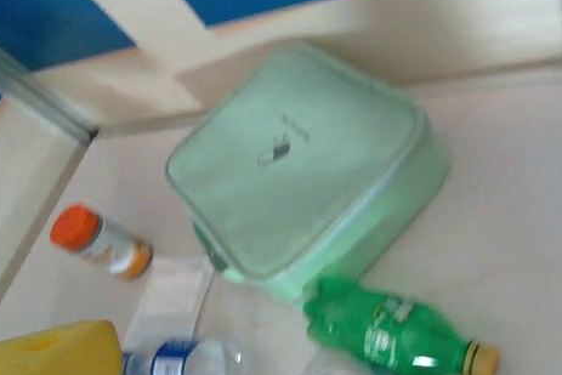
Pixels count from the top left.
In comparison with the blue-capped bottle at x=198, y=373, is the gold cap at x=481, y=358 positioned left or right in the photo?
right
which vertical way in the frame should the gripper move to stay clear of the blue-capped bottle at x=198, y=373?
up
